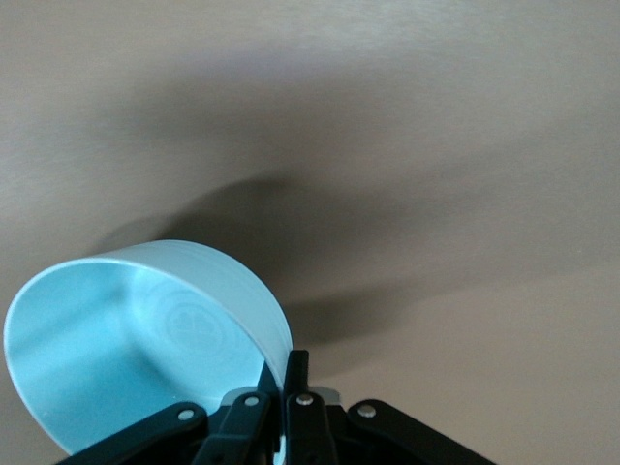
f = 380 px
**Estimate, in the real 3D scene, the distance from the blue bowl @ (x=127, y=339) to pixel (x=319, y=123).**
The 3D distance between the blue bowl @ (x=127, y=339) and pixel (x=319, y=123) comes to 137 mm.

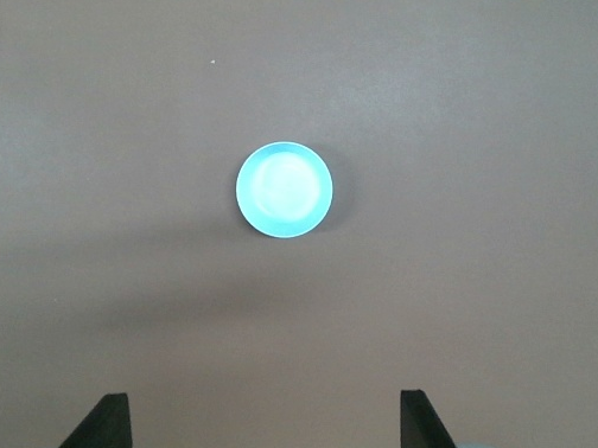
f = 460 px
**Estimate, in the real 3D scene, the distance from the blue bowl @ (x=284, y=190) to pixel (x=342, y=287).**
The 3D distance between the blue bowl @ (x=284, y=190) and pixel (x=342, y=287) comes to 158 mm.

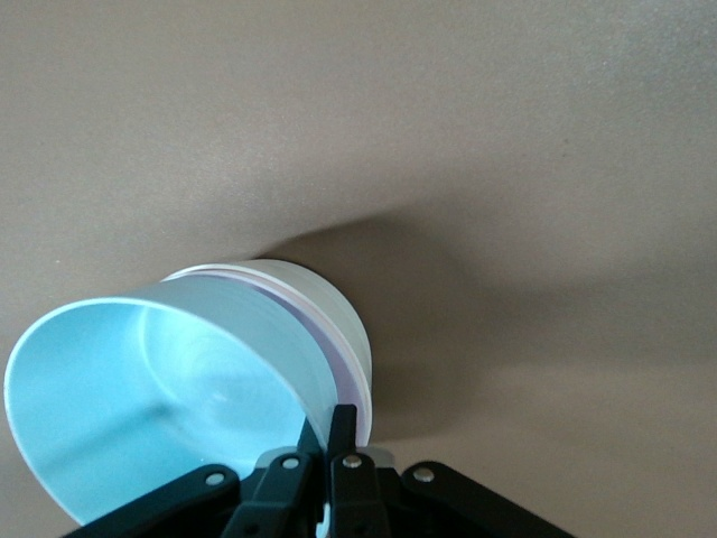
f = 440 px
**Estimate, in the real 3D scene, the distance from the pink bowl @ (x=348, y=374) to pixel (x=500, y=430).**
The 3D distance between the pink bowl @ (x=348, y=374) and pixel (x=500, y=430) comes to 104 mm.

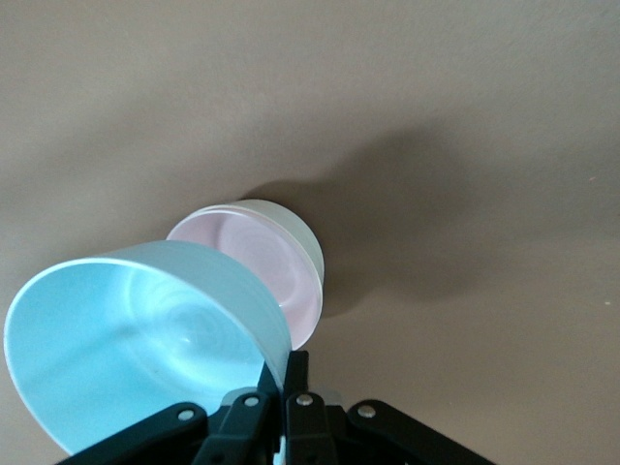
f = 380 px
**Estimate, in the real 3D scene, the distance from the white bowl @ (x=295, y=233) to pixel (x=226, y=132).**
The 3D distance between the white bowl @ (x=295, y=233) and pixel (x=226, y=132) comes to 95 mm.

